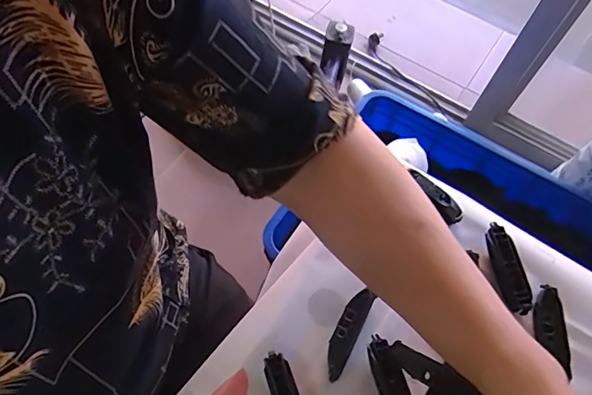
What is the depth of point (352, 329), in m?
0.37
